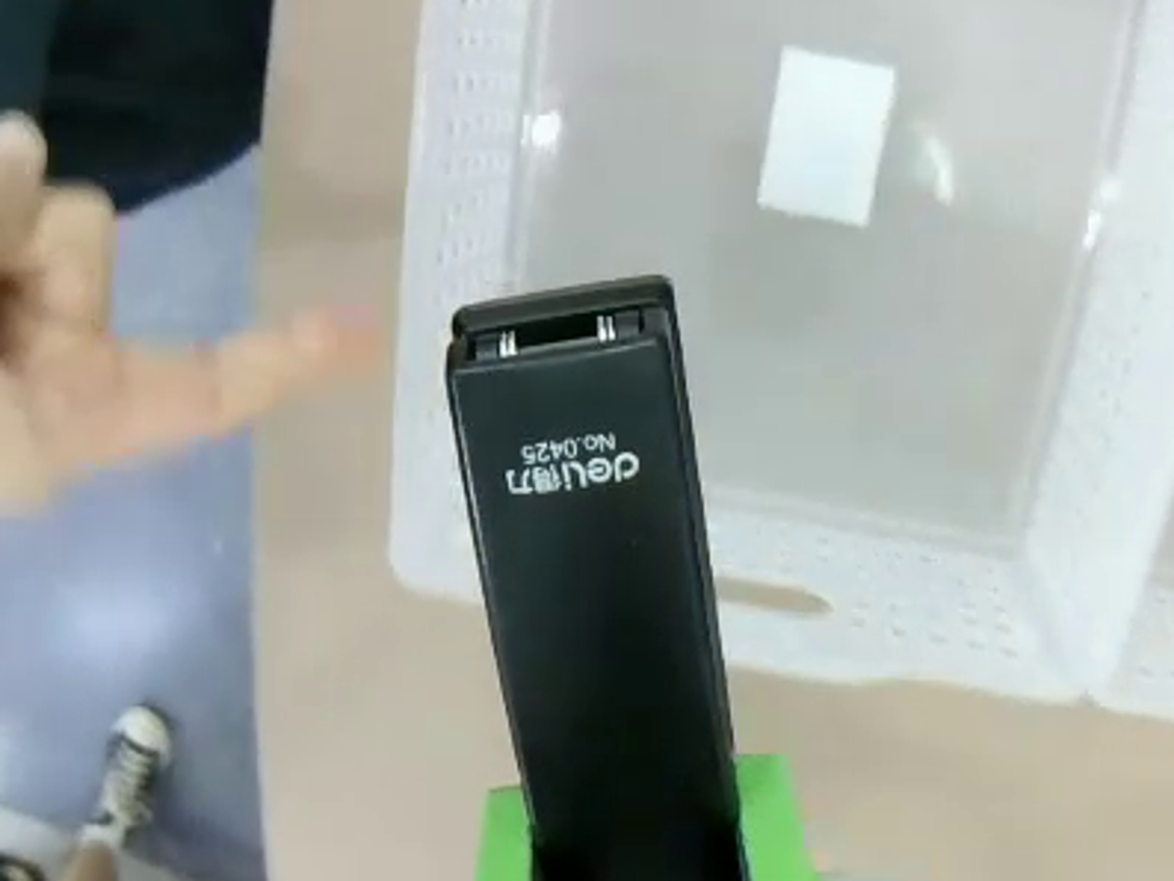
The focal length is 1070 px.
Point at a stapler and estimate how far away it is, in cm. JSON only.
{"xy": [619, 696], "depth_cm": 13.1}
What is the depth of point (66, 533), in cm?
149.0
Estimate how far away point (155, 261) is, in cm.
129.3
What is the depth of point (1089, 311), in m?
0.31
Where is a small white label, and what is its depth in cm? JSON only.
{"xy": [826, 137], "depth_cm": 31.4}
